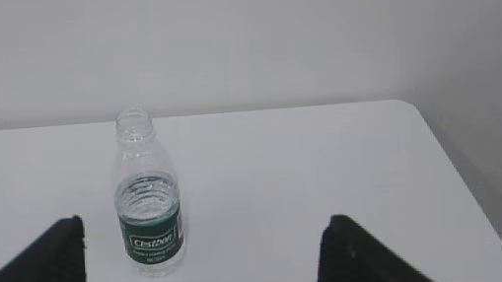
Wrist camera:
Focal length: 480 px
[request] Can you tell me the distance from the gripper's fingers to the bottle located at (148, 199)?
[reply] approx 0.31 m
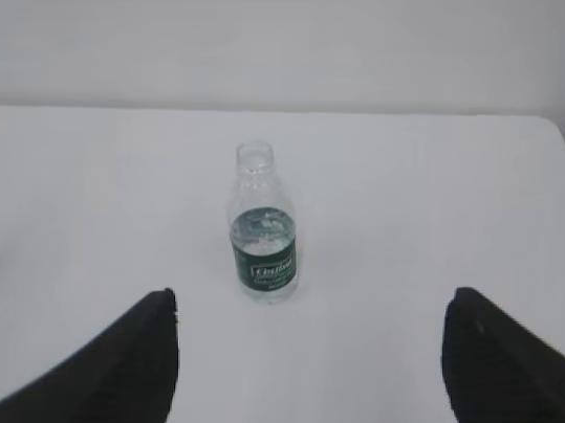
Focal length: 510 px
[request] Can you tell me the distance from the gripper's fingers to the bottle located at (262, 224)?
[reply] approx 0.31 m
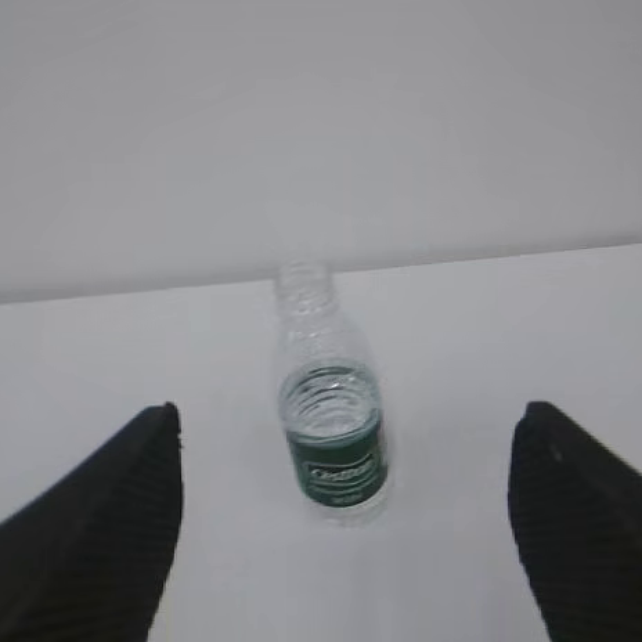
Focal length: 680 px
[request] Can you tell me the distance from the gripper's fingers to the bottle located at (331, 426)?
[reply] approx 0.25 m
